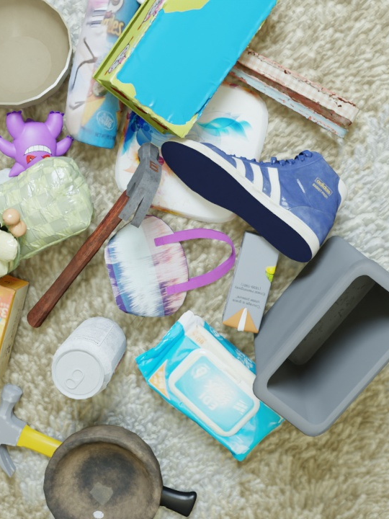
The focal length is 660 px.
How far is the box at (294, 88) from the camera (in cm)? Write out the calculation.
Edges: (239, 58), (351, 123)
Physical size ≈ 16.5 cm
Apparent size = sqrt((351 - 239)^2 + (123 - 58)^2) = 129 px
Depth = focal length * physical size / apparent size = 660 * 16.5 / 129 = 84.4 cm
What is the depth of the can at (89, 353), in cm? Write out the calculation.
Edges: (110, 319), (64, 395)
Physical size ≈ 11.8 cm
Apparent size = sqrt((110 - 64)^2 + (395 - 319)^2) = 89 px
Depth = focal length * physical size / apparent size = 660 * 11.8 / 89 = 87.5 cm
